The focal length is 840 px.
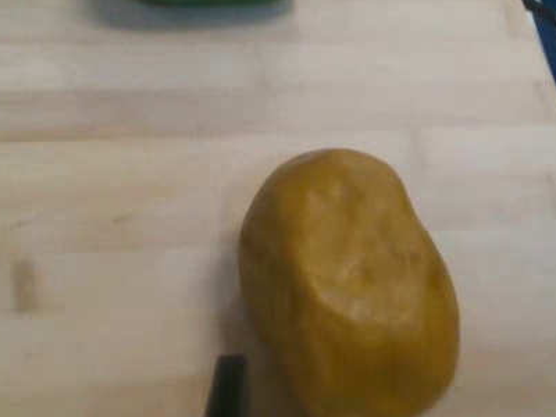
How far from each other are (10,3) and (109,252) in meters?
0.123

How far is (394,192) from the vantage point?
272mm

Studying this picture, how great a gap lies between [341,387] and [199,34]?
17.6cm

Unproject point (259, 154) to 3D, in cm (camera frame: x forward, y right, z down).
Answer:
(32.8, -0.7, -2.1)

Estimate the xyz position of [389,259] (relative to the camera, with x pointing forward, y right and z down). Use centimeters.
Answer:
(25.8, 3.4, 1.6)

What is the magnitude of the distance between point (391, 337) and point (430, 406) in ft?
0.098

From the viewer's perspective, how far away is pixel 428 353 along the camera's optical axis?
252mm

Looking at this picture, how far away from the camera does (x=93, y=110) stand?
0.325 meters

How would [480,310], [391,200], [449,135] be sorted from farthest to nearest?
[449,135]
[480,310]
[391,200]

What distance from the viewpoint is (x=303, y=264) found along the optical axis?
0.821 feet

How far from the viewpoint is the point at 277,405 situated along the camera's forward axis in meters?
0.275

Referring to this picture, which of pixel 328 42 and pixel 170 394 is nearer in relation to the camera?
pixel 170 394

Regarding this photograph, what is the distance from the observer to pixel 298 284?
0.249 m

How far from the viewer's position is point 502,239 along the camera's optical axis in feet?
1.068

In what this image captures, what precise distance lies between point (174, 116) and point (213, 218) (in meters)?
0.049

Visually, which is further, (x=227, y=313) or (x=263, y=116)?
(x=263, y=116)

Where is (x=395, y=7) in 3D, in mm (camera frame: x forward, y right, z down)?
(385, 53, -91)

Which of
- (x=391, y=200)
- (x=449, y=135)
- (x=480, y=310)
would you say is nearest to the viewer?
(x=391, y=200)

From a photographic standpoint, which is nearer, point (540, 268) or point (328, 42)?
point (540, 268)

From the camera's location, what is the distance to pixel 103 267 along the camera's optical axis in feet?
0.952

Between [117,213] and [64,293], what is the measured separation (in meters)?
0.036

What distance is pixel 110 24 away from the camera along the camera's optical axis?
35.1cm

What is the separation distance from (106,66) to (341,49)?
0.100m
